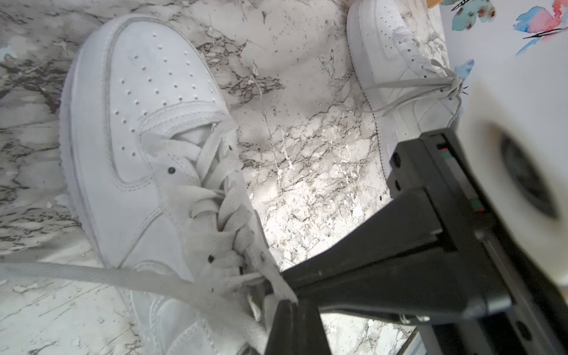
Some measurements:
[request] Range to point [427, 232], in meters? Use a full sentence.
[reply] The camera is separated from point [427, 232] by 0.090 m.
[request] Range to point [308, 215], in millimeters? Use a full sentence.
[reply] Point [308, 215] is at a depth of 284 mm.
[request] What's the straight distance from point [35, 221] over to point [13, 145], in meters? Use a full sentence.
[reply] The distance of point [35, 221] from point [13, 145] is about 0.044 m.
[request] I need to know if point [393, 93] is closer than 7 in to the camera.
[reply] no
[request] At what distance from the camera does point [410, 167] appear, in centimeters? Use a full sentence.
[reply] The distance from the camera to point [410, 167] is 10.9 cm.
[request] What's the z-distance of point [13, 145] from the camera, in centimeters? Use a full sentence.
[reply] From the lens, point [13, 145] is about 15.2 cm away.
